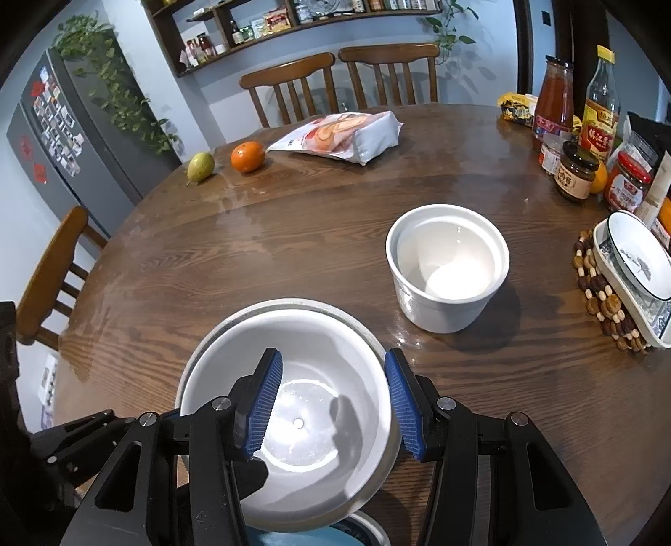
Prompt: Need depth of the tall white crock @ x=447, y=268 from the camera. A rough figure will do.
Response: 202 millimetres

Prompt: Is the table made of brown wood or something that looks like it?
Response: Yes, it looks like brown wood.

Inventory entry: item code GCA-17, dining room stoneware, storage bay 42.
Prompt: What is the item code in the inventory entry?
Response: The item code is GCA-17.

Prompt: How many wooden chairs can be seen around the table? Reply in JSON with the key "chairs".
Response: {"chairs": 3}

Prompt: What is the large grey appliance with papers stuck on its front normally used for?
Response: Keeping food cold

